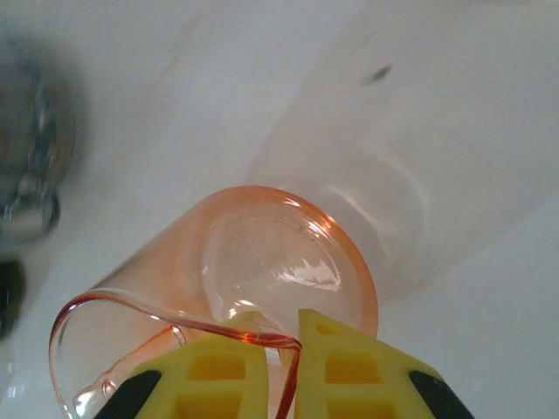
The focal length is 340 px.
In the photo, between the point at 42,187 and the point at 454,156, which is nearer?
the point at 454,156

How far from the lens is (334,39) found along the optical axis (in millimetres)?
152

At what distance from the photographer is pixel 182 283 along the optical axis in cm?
17.7

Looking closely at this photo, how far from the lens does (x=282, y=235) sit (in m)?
0.163

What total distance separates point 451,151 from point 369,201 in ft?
0.131

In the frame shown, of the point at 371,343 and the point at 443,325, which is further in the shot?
the point at 443,325

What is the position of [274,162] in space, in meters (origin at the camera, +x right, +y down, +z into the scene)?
(-0.002, -0.023, 0.168)

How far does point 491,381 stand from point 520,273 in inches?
2.03

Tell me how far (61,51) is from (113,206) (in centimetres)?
9.3

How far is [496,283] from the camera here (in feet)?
0.482

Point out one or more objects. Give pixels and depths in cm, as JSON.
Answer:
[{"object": "orange cup", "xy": [262, 262], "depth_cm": 16.6}]

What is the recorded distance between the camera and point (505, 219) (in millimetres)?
143

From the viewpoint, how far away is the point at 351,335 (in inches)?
3.05

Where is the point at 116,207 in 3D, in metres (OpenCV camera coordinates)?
(-0.093, -0.001, 0.198)

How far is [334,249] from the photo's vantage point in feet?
0.519

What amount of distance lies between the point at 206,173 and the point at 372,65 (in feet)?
0.311

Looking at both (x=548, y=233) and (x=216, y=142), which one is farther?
(x=216, y=142)

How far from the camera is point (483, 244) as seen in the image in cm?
14.6
